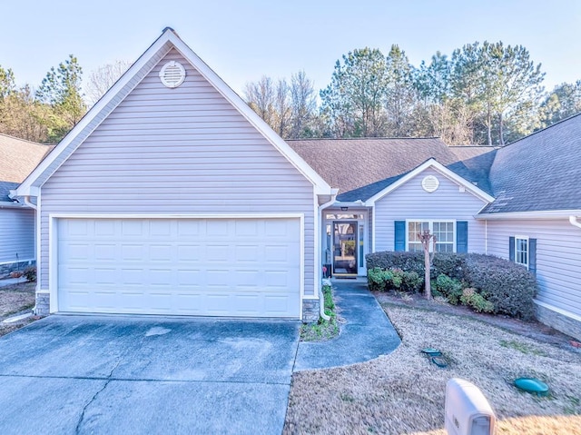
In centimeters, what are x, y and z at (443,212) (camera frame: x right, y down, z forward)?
(538, -19, 1121)

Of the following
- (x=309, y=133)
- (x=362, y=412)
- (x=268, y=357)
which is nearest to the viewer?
(x=362, y=412)

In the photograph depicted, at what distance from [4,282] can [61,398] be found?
9677mm

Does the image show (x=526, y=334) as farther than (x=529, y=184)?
No

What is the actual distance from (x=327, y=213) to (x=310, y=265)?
560 centimetres

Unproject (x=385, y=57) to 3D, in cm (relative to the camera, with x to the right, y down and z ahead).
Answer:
(758, -1276, 2544)

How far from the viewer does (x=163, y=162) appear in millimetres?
7266

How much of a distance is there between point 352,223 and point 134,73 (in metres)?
8.74

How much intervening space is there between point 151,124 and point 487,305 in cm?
942

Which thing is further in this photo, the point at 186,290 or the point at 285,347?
the point at 186,290

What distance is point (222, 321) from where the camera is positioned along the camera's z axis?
717 cm

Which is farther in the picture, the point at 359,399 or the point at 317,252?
the point at 317,252

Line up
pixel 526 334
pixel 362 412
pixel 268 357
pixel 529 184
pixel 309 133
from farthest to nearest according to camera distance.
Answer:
pixel 309 133 > pixel 529 184 > pixel 526 334 > pixel 268 357 > pixel 362 412

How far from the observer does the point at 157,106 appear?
23.8ft

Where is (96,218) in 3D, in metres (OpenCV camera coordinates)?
(-4.57, 0.02, 7.52)

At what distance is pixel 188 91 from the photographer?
7.17 metres

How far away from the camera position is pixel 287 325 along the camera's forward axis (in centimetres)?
689

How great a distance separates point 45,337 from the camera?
20.5ft

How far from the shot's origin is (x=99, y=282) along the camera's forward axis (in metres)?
7.55

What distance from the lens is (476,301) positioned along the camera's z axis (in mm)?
8398

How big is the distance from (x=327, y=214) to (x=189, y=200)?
6.39m

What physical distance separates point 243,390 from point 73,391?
234cm

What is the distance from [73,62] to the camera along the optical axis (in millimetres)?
23594
